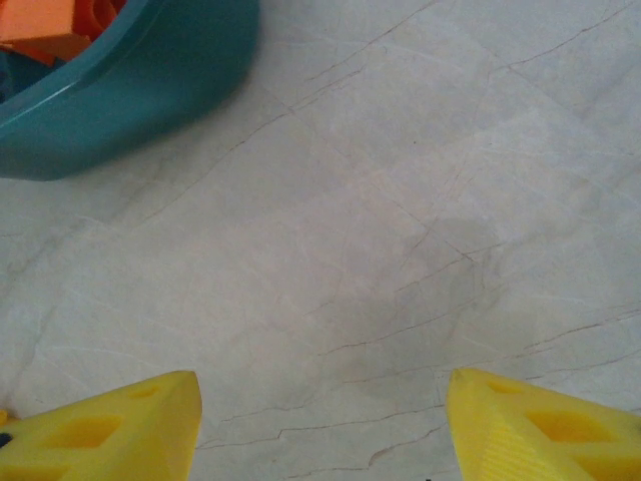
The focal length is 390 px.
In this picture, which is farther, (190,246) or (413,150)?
(190,246)

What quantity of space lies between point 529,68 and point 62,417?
15.3cm

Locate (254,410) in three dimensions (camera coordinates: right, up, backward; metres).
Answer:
(-0.024, -0.065, -0.151)

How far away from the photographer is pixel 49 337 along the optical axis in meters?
0.18

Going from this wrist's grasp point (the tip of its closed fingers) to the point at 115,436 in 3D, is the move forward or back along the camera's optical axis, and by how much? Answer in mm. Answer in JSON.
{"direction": "back", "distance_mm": 30}

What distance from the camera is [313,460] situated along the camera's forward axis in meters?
0.14

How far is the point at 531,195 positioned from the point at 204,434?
0.492 ft

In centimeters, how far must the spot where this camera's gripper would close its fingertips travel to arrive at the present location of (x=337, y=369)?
5.1

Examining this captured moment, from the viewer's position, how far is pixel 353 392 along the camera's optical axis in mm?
140

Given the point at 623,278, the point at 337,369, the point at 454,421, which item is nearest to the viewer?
the point at 454,421

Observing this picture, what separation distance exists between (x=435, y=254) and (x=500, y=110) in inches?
2.01

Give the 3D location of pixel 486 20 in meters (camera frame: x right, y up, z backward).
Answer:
(0.057, 0.073, -0.129)

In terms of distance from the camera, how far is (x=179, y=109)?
141 mm

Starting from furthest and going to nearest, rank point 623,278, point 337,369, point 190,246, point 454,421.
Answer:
point 190,246 → point 337,369 → point 623,278 → point 454,421

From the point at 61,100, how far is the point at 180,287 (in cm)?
8.3

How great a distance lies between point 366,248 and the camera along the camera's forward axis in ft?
0.46

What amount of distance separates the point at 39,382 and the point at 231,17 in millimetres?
185

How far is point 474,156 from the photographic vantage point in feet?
0.42

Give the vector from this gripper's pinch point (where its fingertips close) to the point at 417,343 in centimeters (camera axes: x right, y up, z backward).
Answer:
(3.3, 0.1, -4.1)

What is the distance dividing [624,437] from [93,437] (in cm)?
9.0

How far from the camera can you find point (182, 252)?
16.3 centimetres

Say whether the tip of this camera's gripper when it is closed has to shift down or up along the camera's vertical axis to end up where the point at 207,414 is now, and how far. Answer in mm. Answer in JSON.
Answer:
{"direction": "down", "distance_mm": 34}

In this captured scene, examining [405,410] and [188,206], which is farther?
[188,206]

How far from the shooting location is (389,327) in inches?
5.38

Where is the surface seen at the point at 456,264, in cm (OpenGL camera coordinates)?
(4.7, -0.7, -13.0)

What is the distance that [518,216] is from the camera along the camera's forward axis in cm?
12.5

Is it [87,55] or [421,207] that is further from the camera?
[421,207]
